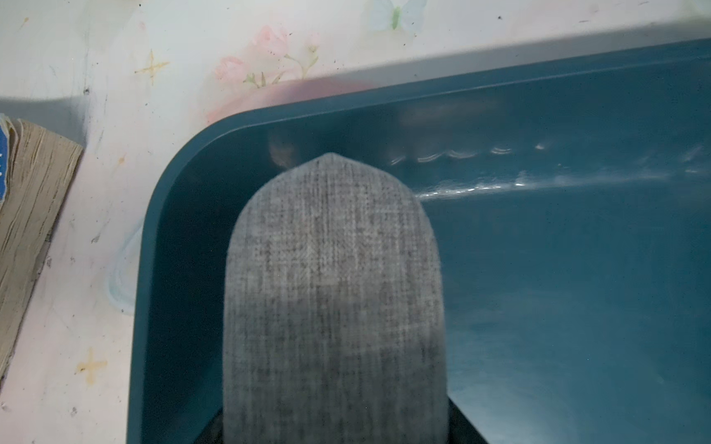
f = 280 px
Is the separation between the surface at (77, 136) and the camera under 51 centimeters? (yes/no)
Yes
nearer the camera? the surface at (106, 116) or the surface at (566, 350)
It's the surface at (566, 350).
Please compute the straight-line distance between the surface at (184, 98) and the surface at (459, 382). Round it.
Estimated: 26 centimeters.
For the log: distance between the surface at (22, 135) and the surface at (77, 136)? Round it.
Around 4 centimeters, point to point.
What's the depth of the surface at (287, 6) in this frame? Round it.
I'd estimate 22 centimeters.
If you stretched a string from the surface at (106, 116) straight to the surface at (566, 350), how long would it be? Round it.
Somewhere around 35 centimeters.
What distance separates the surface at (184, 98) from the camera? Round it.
Roughly 21 centimeters from the viewpoint.
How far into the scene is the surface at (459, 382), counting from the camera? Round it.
Roughly 15 centimeters from the viewpoint.
